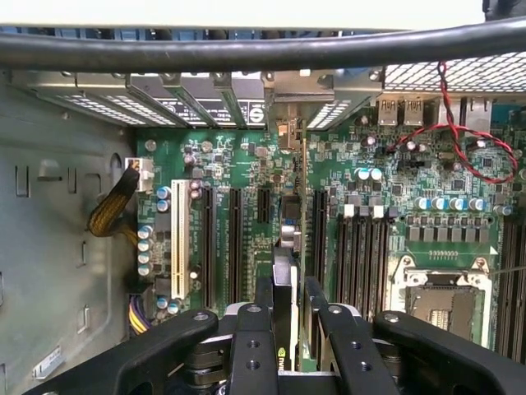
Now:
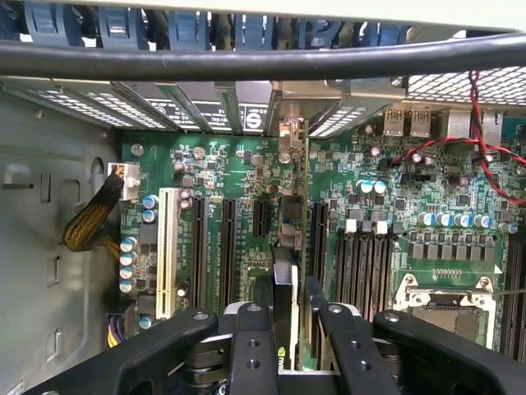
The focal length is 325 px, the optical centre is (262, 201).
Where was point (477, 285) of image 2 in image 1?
[473, 266]
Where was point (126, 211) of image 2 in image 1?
[143, 202]
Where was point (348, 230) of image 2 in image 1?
[346, 215]
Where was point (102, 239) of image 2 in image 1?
[121, 227]
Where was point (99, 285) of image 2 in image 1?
[120, 269]
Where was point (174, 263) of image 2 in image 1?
[187, 249]
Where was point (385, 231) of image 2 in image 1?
[381, 215]
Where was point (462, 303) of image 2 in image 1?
[458, 282]
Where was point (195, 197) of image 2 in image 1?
[204, 187]
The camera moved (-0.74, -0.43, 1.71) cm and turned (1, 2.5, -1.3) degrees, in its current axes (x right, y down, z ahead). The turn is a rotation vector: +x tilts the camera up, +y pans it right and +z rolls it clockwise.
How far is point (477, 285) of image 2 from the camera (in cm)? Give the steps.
Match in image 1: (473, 266)
Lens distortion: small
Corrected for the turn = (473, 266) rotated by (-1, -2.5, 1.3) degrees = (453, 275)
Shift in x = 453 - 477 = -24 px
Pixels from centre = 453 - 262 = 191 px
Depth = (focal length × move right - pixels from centre × move ahead) / shift = (325 × (-0.74) - 191 × 1.71) / (-24) = (-240.5 - 326.61) / (-24) = -567.11 / (-24) = 23.6 cm
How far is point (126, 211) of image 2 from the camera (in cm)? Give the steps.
Match in image 1: (143, 202)
Lens distortion: small
Corrected for the turn = (143, 202) rotated by (-1, -2.5, 1.3) degrees = (127, 205)
Shift in y = 205 - 211 = -6 px, too small to triangulate
Depth by eye ≈ 22.0 cm
